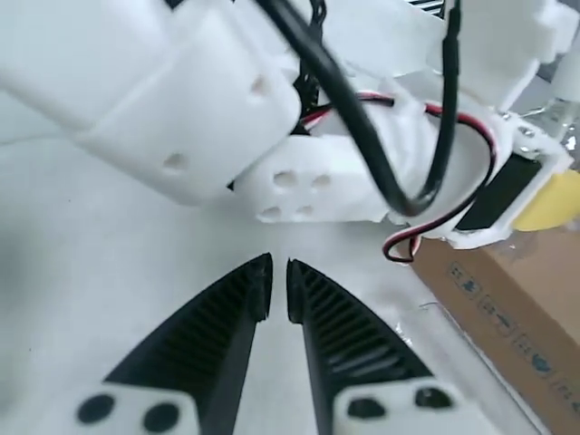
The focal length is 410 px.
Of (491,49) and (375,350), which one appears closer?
(375,350)

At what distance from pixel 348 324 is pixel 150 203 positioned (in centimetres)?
19.8

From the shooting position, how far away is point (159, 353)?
9.2 centimetres

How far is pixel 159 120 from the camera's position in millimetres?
75

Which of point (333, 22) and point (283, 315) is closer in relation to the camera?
point (283, 315)

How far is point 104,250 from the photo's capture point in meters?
0.238

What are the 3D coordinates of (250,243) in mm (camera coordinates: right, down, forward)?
(-29, 16, 254)

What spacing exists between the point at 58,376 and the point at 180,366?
0.137m

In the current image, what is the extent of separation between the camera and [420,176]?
0.120 metres

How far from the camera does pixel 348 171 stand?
0.104 m

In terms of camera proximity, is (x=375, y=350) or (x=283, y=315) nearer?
(x=375, y=350)

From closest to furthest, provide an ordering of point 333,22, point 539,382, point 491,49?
point 491,49, point 539,382, point 333,22

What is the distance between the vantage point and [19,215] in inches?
9.73

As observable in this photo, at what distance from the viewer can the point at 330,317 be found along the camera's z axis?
10.8 cm

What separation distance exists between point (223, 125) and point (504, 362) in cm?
19.4

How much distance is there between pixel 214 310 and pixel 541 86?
0.447 meters

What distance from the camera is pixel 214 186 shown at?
0.298 feet

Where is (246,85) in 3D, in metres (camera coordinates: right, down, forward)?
(-0.009, -0.025, 0.077)

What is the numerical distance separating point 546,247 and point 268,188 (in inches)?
6.40

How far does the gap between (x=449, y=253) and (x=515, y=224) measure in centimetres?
6.1

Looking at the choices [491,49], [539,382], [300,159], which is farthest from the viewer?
[539,382]

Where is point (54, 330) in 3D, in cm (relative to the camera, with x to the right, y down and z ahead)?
(-12.0, 5.6, 20.3)

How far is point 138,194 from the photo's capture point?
0.883 feet
